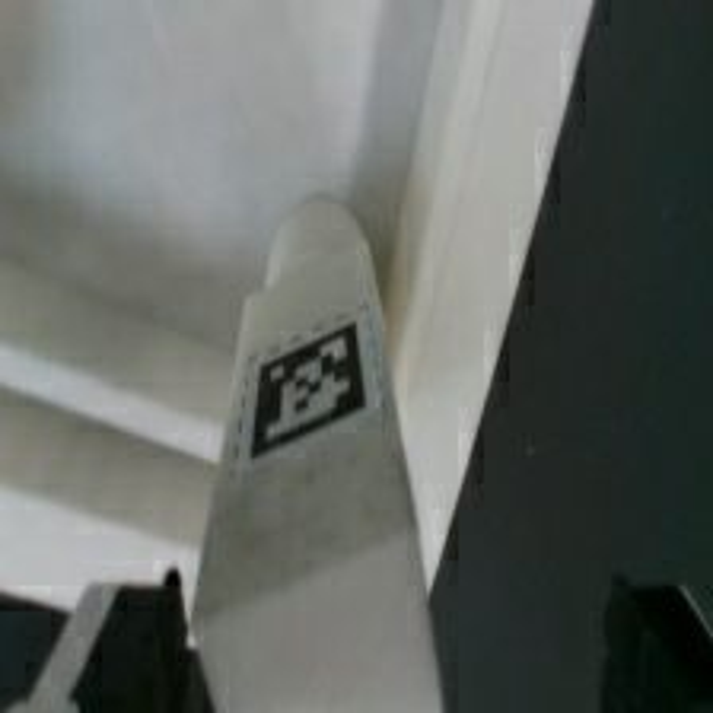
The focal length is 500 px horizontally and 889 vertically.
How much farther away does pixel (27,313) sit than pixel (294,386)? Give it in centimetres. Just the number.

4.0

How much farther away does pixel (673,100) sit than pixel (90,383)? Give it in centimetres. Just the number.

2.8

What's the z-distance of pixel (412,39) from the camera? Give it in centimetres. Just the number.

14.0

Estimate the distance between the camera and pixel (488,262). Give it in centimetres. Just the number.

12.9

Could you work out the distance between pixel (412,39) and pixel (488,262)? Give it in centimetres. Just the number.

4.2

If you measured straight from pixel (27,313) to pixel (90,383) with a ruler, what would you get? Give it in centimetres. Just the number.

2.2

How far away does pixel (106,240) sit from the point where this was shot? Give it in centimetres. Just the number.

14.4

